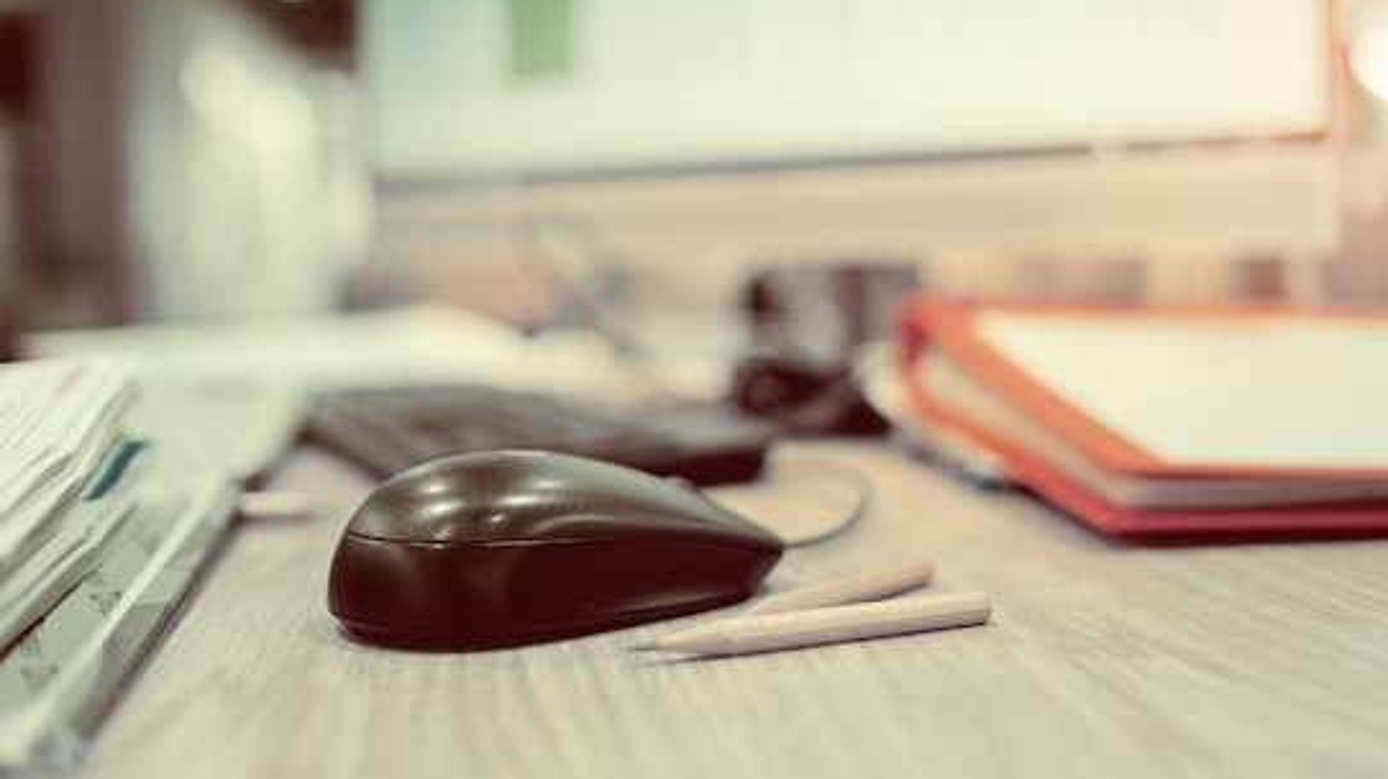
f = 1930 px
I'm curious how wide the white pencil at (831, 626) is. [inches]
0.3 inches
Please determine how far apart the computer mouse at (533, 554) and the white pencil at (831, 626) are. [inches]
2.8 inches
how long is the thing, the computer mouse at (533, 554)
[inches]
4.1 inches
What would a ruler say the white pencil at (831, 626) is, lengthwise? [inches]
3.2 inches
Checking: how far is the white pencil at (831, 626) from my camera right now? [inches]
17.5 inches
